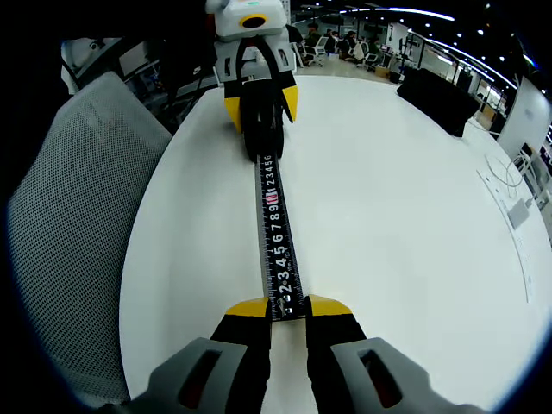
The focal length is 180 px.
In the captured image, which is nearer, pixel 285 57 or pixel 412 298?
pixel 412 298

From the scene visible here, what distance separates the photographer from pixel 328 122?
262 millimetres

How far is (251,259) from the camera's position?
5.71 inches

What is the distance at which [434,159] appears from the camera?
215mm

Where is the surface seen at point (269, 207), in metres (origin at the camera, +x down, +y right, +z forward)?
(-0.004, -0.012, 0.159)

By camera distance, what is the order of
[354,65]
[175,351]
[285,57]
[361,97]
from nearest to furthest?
[175,351] < [285,57] < [361,97] < [354,65]

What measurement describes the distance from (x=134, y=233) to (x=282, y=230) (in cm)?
17.7

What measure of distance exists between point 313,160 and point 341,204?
0.224 feet

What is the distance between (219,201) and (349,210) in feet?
0.427

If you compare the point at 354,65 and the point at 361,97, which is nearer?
the point at 361,97

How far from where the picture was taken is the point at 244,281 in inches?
5.30

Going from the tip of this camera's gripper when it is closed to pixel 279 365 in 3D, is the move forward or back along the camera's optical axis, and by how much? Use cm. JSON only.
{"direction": "back", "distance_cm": 2.9}

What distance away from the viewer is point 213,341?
54 mm

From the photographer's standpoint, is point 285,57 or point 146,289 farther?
point 285,57

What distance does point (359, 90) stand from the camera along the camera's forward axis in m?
0.366

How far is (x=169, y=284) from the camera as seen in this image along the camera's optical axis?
0.432ft

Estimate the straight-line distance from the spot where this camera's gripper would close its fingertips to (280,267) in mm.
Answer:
23

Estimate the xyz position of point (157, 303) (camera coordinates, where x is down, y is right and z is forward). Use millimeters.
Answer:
(82, -114, 121)

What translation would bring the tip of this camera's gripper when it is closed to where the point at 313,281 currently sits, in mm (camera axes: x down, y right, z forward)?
(-8, 19, 7)

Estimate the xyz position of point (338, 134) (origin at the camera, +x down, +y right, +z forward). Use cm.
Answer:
(-11.3, 8.0, 24.0)

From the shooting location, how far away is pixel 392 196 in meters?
0.175

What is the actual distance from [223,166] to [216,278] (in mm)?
135

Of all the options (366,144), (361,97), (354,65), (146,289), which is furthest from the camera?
(354,65)

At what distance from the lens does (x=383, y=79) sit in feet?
9.221

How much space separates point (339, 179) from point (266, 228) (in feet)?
0.322

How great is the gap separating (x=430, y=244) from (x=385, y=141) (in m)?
0.167

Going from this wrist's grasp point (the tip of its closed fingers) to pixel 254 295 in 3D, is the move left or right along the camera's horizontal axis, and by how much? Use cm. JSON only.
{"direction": "left", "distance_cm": 2.7}
